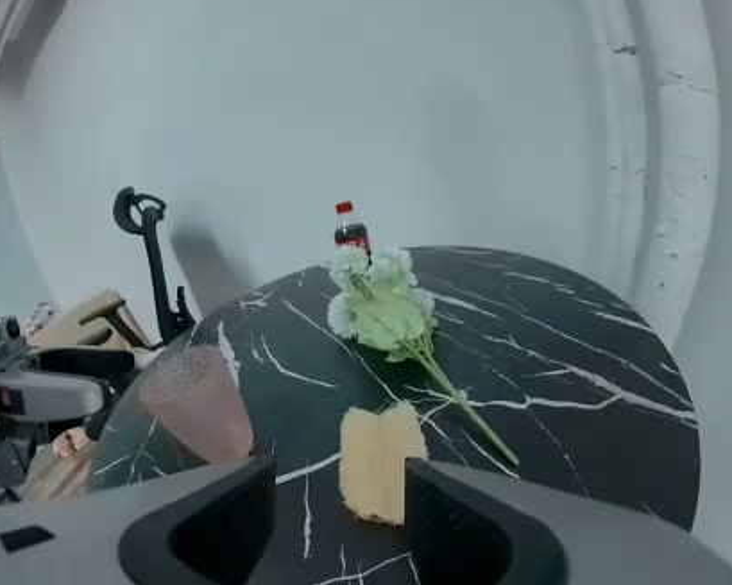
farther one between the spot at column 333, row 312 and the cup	spot at column 333, row 312
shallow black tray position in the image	not in view
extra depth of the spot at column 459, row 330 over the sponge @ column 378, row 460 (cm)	16.9
